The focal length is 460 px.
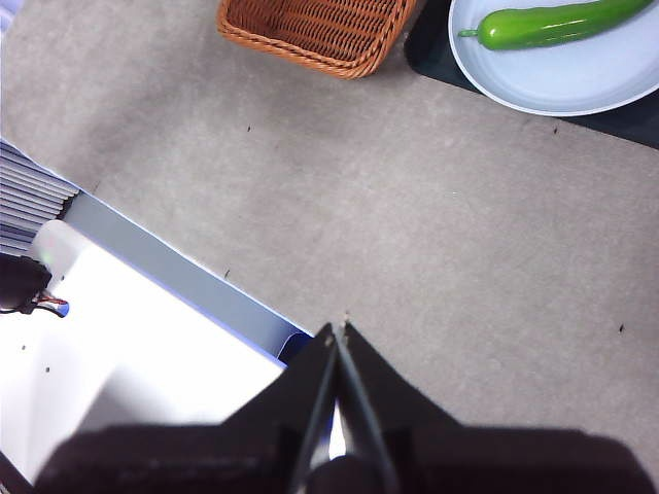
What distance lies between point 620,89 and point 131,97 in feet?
1.714

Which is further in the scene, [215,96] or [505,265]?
[215,96]

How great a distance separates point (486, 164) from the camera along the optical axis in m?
0.401

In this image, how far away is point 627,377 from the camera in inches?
13.09

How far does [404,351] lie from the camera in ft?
1.286

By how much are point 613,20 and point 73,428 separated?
0.647 metres

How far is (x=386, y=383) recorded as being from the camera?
9.4 cm

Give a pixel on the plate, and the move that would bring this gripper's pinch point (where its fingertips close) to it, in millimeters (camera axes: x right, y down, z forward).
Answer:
[576, 77], offset (195, -168, 261)

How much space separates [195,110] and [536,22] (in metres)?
0.361

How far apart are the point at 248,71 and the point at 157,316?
0.298 m

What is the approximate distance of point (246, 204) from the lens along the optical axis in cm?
48.1

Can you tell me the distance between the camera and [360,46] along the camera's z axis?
455mm

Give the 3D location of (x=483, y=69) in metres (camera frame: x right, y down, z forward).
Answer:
(0.126, -0.153, 0.405)

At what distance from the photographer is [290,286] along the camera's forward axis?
443 mm

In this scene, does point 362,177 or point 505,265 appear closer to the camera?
point 505,265

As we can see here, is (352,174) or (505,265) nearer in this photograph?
(505,265)

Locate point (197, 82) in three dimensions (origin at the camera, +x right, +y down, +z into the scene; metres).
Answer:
(-0.163, -0.189, 0.541)

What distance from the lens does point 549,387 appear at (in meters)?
0.348
